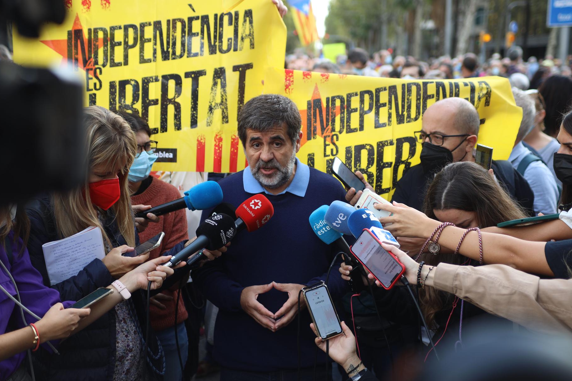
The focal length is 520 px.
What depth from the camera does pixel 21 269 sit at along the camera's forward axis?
211 cm

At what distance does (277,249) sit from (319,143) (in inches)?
55.1

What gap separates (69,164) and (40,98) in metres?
0.11

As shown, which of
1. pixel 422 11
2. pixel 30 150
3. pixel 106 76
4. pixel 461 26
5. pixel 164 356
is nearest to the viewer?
pixel 30 150

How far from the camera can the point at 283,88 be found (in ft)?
12.8

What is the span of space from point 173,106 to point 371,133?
149 cm

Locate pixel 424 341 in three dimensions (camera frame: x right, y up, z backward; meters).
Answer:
(0.77, -0.83, -2.88)

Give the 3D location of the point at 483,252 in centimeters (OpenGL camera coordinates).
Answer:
(83, -26, -220)

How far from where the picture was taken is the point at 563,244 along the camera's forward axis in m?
2.03

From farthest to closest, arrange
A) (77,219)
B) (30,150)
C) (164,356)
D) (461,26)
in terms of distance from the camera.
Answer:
(461,26) → (164,356) → (77,219) → (30,150)

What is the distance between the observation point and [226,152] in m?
3.88

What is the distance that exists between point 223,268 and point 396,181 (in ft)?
5.48

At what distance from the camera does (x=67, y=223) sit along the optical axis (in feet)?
7.71

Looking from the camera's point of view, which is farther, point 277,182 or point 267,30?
point 267,30

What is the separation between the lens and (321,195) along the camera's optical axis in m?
2.87

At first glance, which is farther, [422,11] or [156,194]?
[422,11]

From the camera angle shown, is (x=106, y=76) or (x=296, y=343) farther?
(x=106, y=76)

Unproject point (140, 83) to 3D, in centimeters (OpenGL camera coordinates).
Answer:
(-107, 79, -382)

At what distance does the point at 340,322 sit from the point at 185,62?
94.9 inches

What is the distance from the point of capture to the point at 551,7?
15.8 m

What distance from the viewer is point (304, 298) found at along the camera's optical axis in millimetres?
2507

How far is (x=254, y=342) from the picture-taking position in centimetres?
264

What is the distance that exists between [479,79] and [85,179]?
376 centimetres
